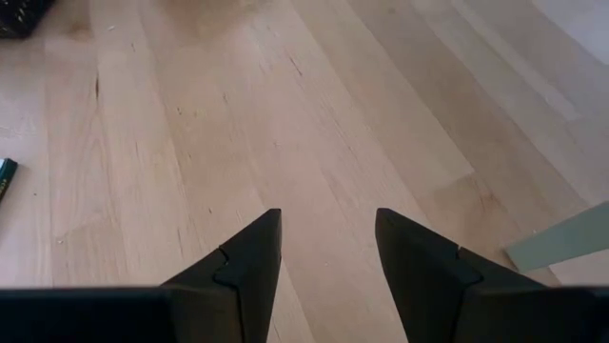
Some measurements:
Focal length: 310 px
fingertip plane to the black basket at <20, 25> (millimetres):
225
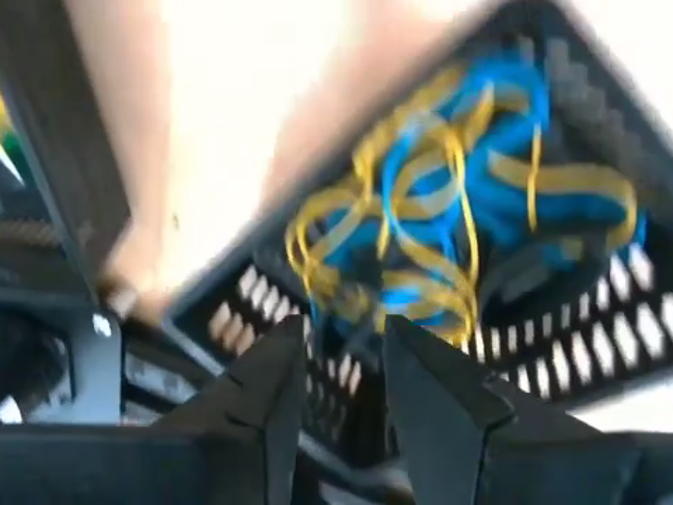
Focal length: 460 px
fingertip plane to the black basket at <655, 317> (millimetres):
24
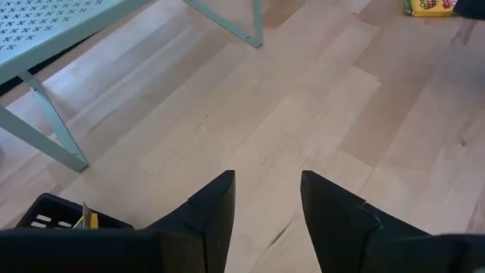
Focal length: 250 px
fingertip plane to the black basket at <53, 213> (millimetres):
106
